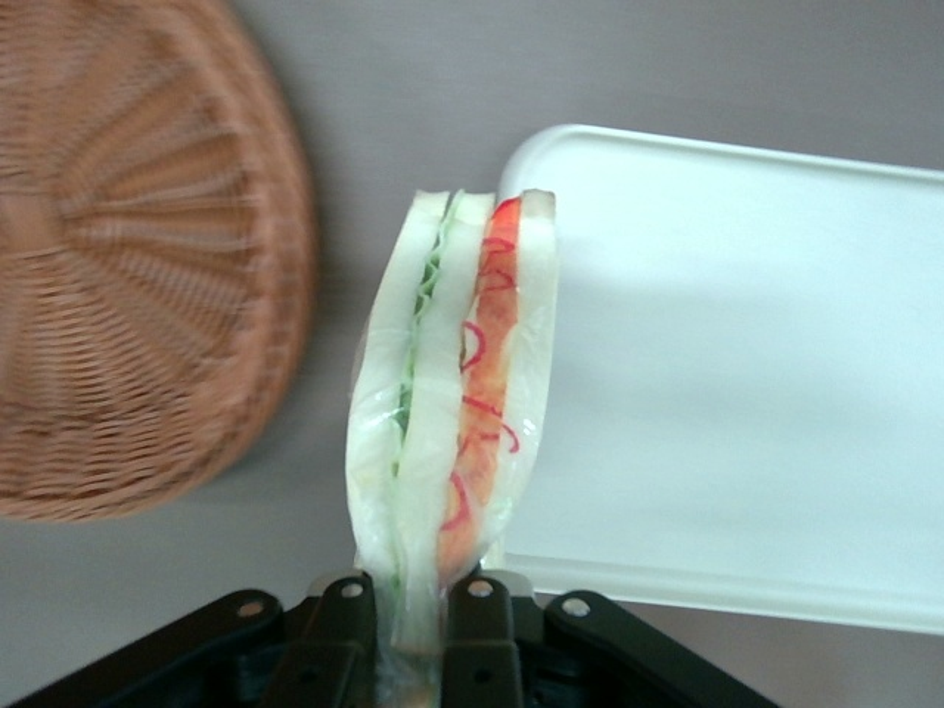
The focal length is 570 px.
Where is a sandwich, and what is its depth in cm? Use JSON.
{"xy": [455, 401], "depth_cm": 13.6}
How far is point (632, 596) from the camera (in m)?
0.356
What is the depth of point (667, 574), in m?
0.356
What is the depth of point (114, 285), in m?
0.291
